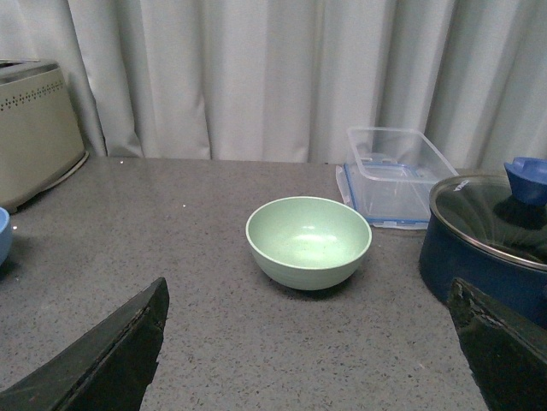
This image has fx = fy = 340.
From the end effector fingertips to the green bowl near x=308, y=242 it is 327 mm.
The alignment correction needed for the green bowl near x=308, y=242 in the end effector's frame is 34 mm to the right and 179 mm down.
